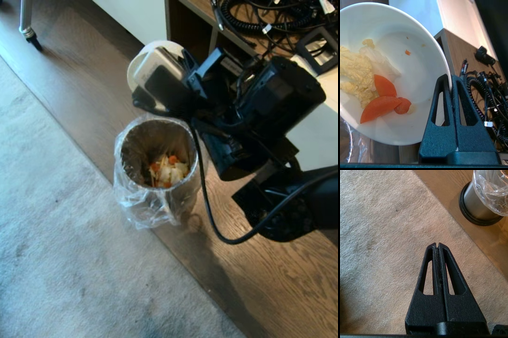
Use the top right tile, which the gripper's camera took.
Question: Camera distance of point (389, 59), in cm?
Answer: Maybe 16.7cm.

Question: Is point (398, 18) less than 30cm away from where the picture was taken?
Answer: yep

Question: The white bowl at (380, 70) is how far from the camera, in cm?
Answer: Roughly 16.7cm.

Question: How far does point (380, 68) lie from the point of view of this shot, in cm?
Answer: Around 16.6cm.

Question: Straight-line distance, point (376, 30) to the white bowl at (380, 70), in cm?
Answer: Around 4.0cm.

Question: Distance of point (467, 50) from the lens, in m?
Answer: That's 0.550m.

